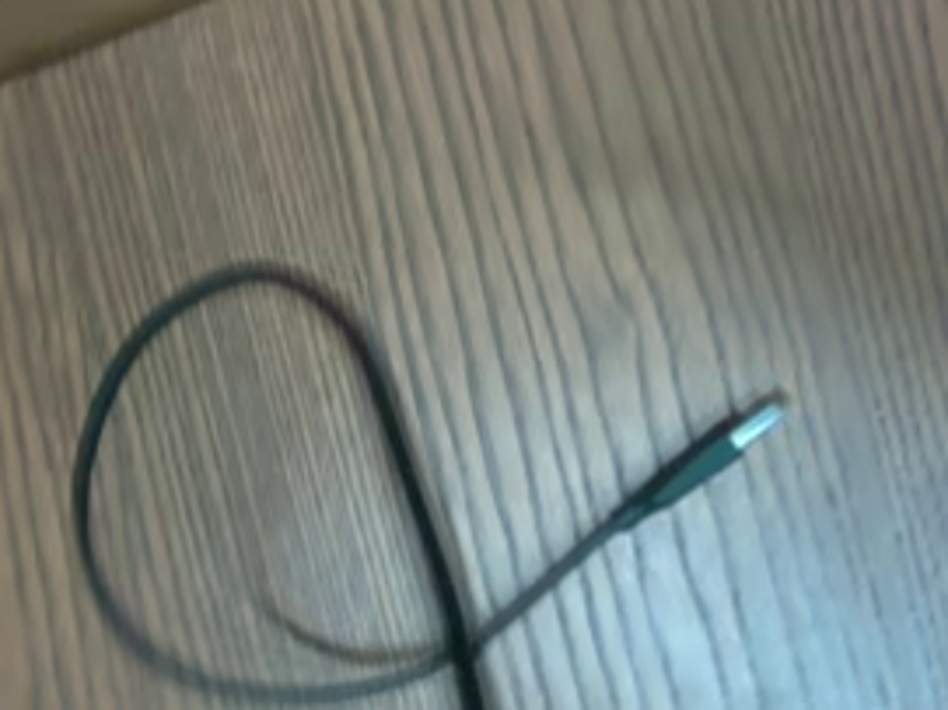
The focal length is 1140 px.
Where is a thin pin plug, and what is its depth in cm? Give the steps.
Position in the image: (715, 449)
Opposite edges: (618, 523), (786, 397)
Size in pixels = √((786 − 618)² + (523 − 397)²) = 210 px
Real size ≈ 5.4 cm
Distance = focal length × real size / size in pixels = 1140 × 5.4 / 210 = 29.3 cm
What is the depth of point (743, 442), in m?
0.29
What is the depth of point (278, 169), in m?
0.32
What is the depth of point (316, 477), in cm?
32.7
